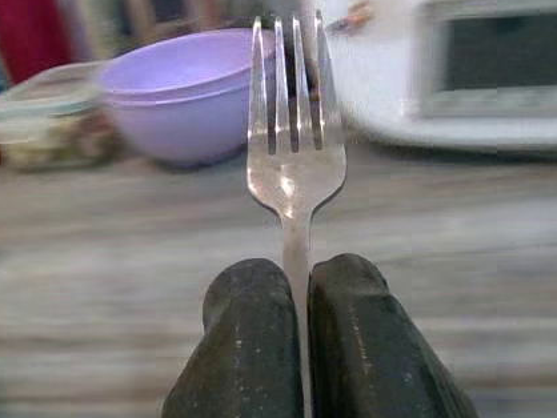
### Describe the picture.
A dark gripper holds a silver fork upright in front of a blurry wood-look surface with purple bowls, a clear container and a white object behind it.

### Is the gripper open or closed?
Closed on a fork

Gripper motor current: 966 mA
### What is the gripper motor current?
966 mA

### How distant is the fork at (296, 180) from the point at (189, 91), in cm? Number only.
25.1

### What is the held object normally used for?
Eating food

